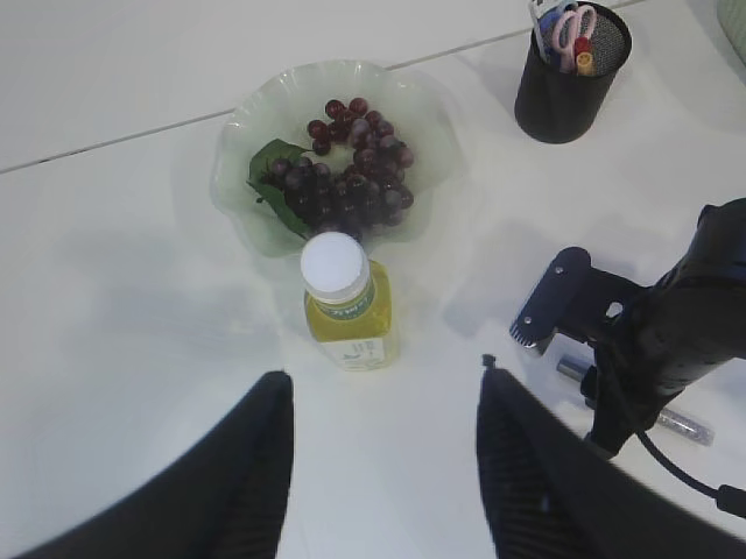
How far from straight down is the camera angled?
20 degrees

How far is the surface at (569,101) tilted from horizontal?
87 degrees

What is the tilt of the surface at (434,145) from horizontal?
10 degrees

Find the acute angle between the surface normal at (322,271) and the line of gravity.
3 degrees

